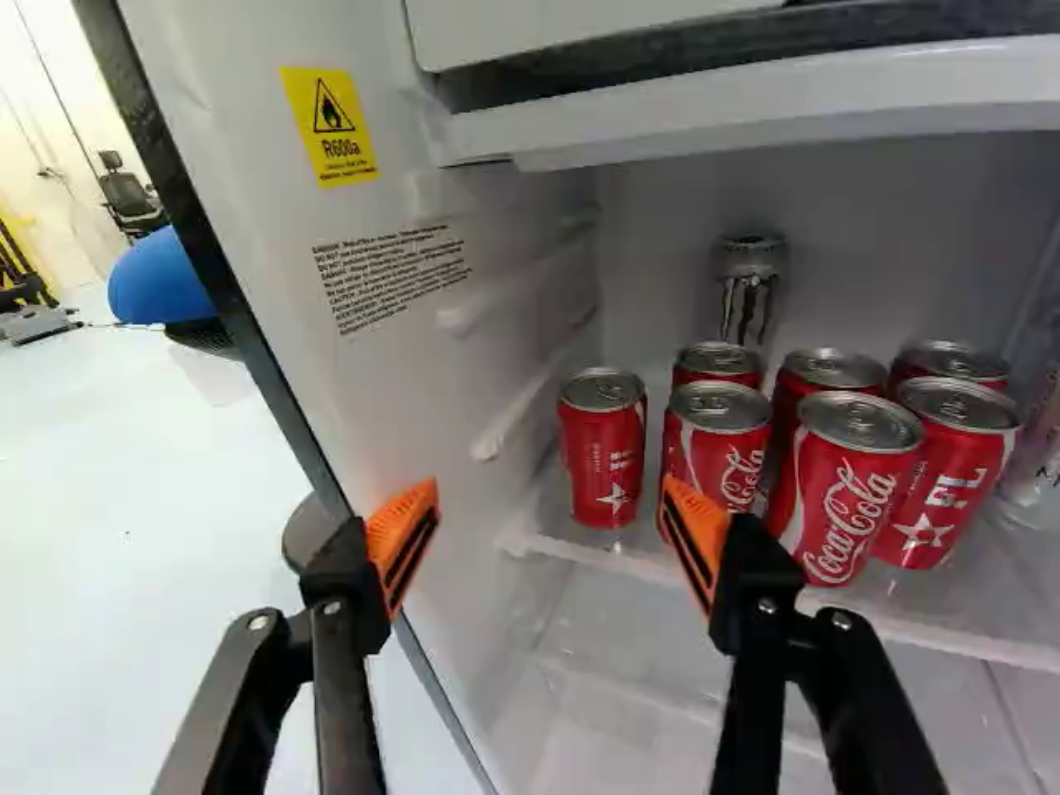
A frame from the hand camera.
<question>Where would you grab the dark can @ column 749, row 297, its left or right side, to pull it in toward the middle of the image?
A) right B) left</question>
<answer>B)</answer>
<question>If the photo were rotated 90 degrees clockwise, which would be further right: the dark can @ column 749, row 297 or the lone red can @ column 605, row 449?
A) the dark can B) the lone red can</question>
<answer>A)</answer>
